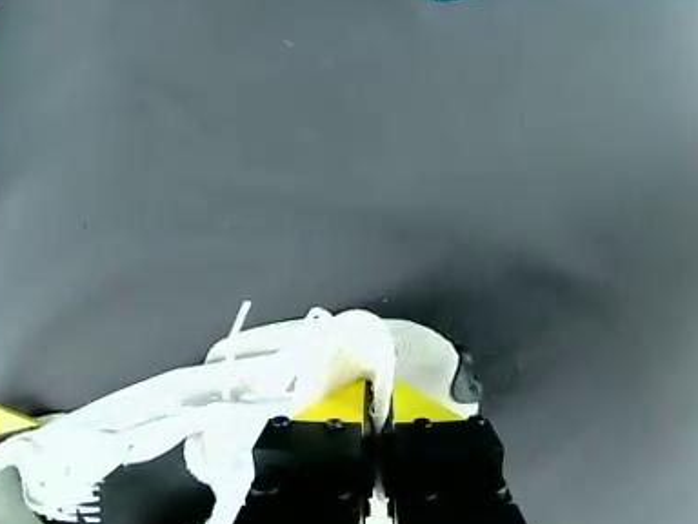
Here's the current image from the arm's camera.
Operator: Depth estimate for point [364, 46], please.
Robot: 19.2 centimeters.
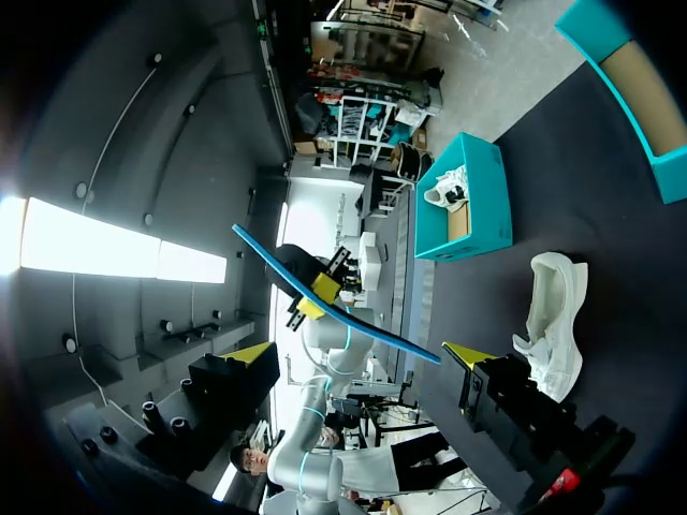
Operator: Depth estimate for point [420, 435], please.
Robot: 217.1 centimeters.
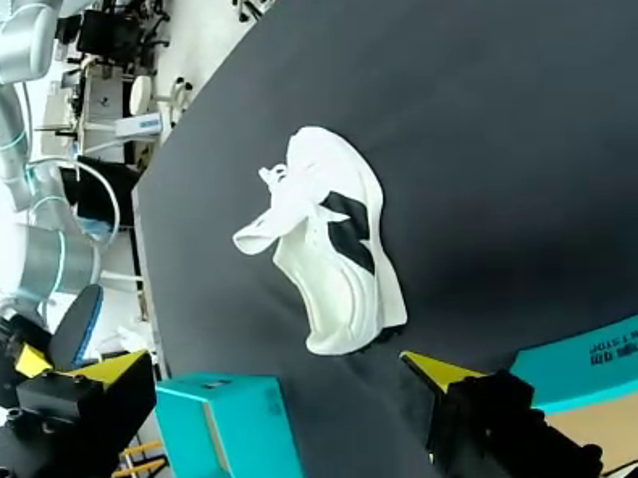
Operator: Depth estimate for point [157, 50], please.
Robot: 299.9 centimeters.
